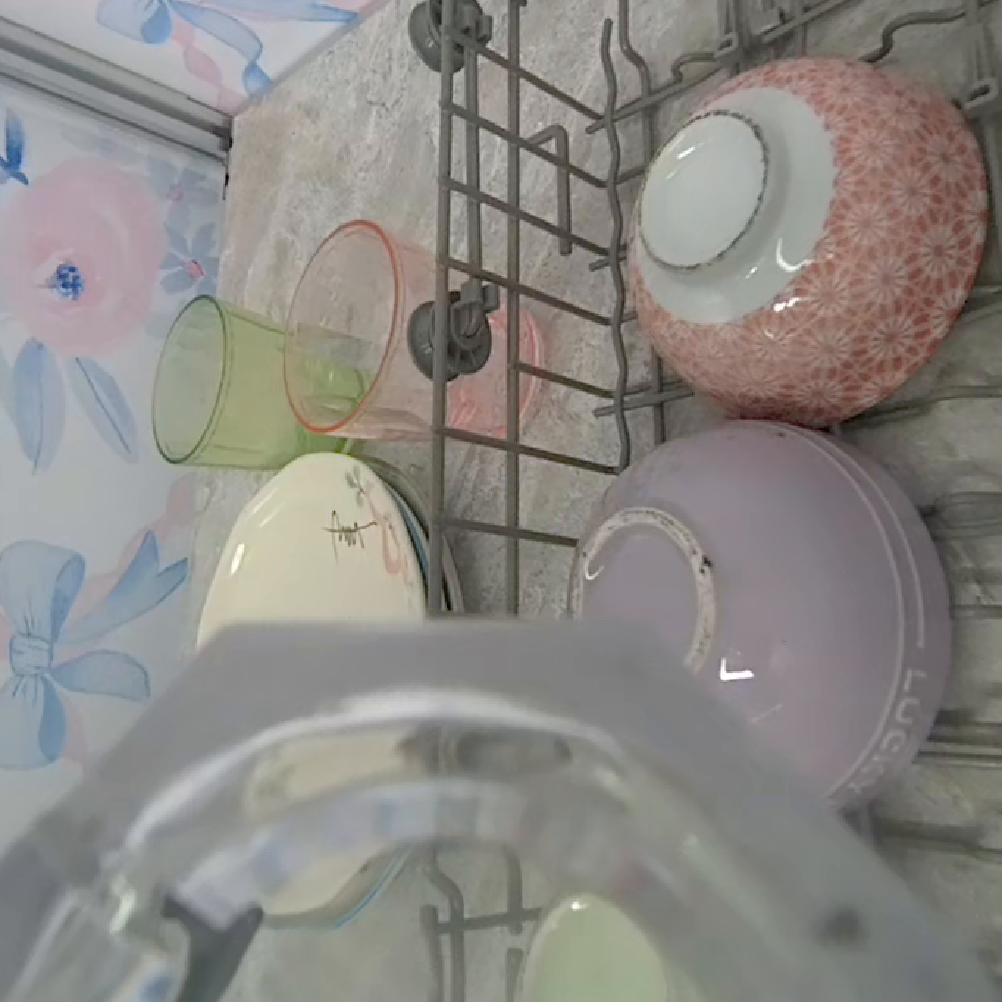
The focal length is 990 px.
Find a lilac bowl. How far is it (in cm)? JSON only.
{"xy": [757, 545], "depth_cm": 26.1}
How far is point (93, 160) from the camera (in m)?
0.76
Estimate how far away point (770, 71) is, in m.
0.31
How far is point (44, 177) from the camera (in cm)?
73.4
